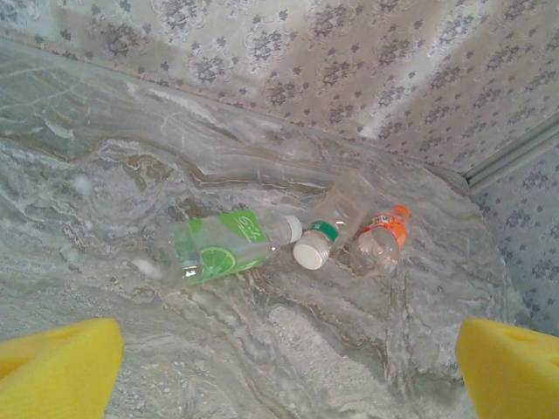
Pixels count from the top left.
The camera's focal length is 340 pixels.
- the orange-labelled bottle at 383,241 horizontal offset from tool tip (inches): right by 4.8
- the green-labelled bottle at 223,249 left-right relation to gripper: left
- the orange-labelled bottle at 383,241 distance from viewpoint (inches): 17.0
- the green-labelled bottle at 223,249 approach-axis distance ahead of gripper (inches): 8.0
